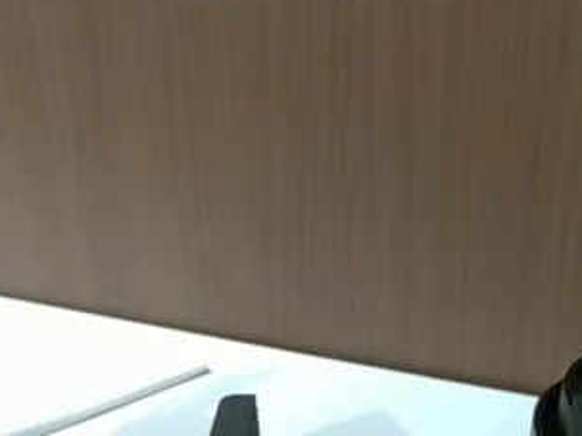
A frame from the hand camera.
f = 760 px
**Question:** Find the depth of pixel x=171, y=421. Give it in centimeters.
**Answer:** 44.4 centimeters

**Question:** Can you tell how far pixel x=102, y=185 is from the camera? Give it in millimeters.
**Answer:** 537 millimeters

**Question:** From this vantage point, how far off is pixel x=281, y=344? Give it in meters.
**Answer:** 0.522 meters

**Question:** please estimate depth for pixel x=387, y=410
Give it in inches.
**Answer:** 17.6 inches

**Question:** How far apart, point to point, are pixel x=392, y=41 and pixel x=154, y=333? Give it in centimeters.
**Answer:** 26.8 centimeters

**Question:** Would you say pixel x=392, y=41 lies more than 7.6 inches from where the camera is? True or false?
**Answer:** true

